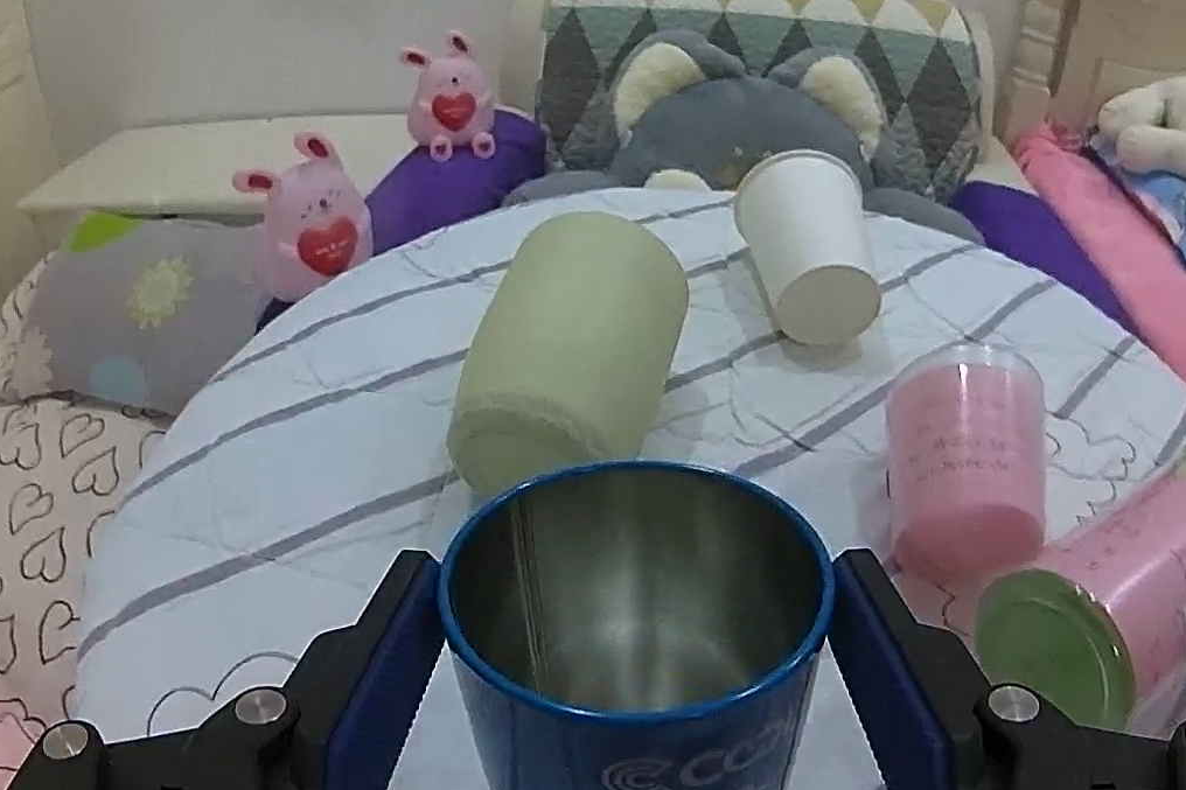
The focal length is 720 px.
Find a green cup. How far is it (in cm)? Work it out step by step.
Pixel: (578, 337)
Edges: (476, 333), (663, 392)
Size in pixels = sqrt((663 - 476)^2 + (392 - 333)^2) = 196 px
True size ≈ 7.0 cm
Distance from the camera = focal length * true size / size in pixels = 720 * 7.0 / 196 = 25.7 cm
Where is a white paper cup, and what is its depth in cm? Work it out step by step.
Pixel: (799, 200)
Edges: (752, 259), (867, 238)
Size in pixels = sqrt((867 - 752)^2 + (259 - 238)^2) = 117 px
True size ≈ 5.8 cm
Distance from the camera = focal length * true size / size in pixels = 720 * 5.8 / 117 = 35.7 cm
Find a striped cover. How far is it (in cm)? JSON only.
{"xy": [293, 480], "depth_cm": 26.0}
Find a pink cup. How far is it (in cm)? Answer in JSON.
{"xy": [968, 453], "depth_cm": 22.3}
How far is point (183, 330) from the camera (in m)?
0.859
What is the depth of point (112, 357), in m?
0.861
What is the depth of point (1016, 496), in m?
0.210
